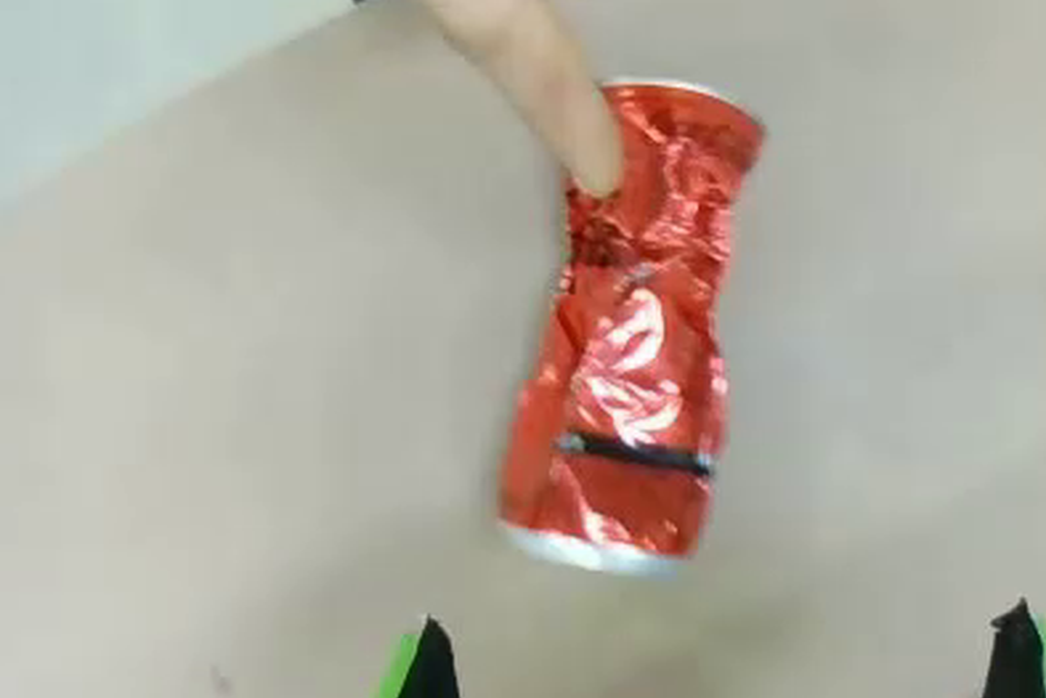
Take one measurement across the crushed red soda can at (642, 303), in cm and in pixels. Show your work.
Physical size ≈ 12.1 cm
Opposite edges: (588, 567), (688, 87)
Size in the image = √((688 − 588)² + (567 − 87)²) = 490 px
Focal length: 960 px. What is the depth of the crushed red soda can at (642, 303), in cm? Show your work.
Depth = focal length × physical size ÷ size in the image = 960 × 12.1 ÷ 490 = 23.7 cm
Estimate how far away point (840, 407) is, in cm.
28.6
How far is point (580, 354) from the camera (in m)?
0.239
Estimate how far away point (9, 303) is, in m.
0.262
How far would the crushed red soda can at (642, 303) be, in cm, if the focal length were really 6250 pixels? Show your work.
Depth = focal length × physical size ÷ size in the image = 6250 × 12.1 ÷ 490 = 154.3 cm
